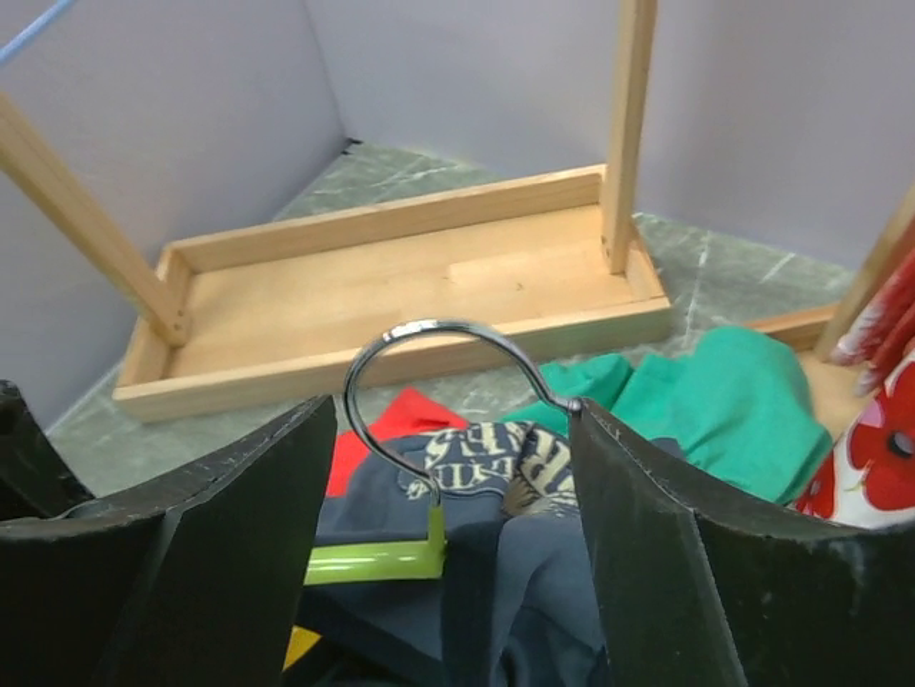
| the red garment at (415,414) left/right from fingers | left 4.3 centimeters |
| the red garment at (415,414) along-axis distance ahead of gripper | 18.4 centimeters |
